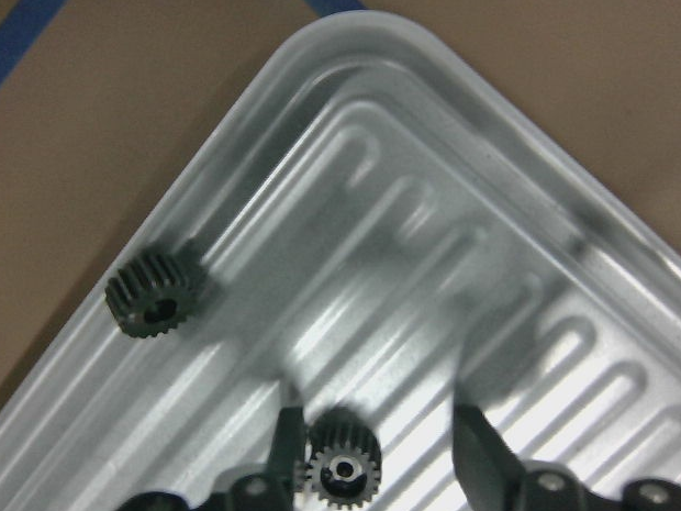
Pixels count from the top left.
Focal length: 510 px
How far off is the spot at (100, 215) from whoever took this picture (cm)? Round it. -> 15 cm.
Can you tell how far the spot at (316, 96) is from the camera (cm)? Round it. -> 13 cm.
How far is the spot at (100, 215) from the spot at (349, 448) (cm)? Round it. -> 10 cm.
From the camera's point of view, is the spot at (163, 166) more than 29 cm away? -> No.
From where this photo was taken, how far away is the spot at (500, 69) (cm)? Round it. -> 13 cm.
